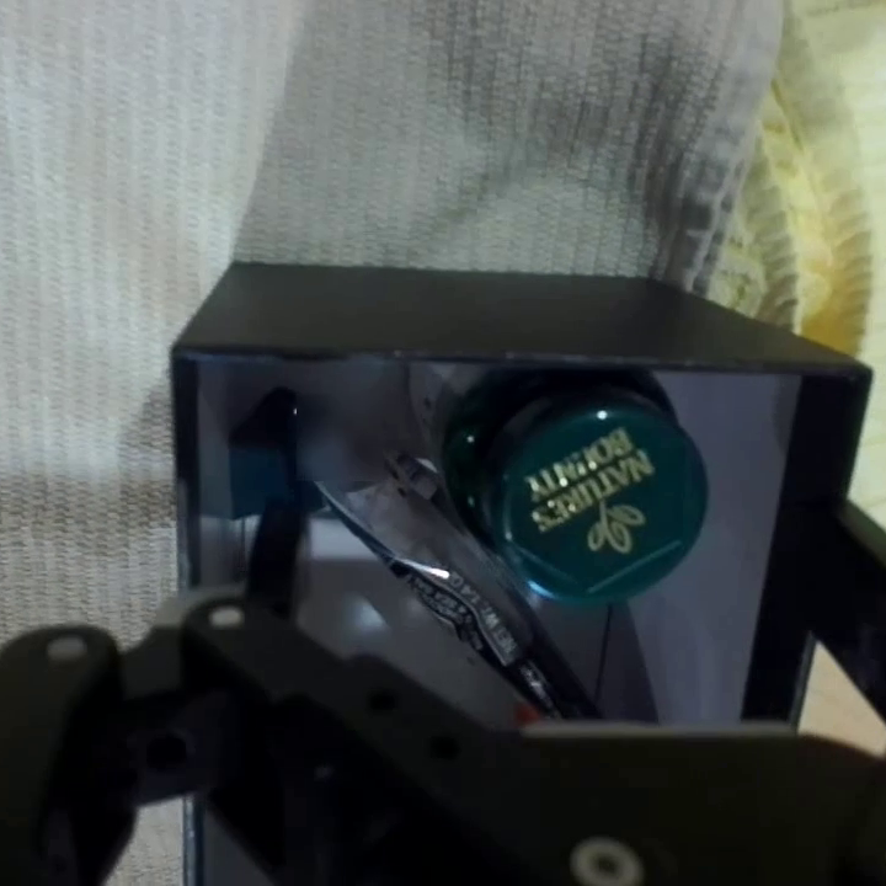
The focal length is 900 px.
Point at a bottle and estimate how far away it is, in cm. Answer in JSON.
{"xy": [571, 465], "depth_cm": 15.6}
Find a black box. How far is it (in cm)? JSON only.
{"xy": [319, 330], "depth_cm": 16.6}
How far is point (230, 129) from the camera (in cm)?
23.5
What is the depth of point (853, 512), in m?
0.15
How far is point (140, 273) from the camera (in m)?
0.24
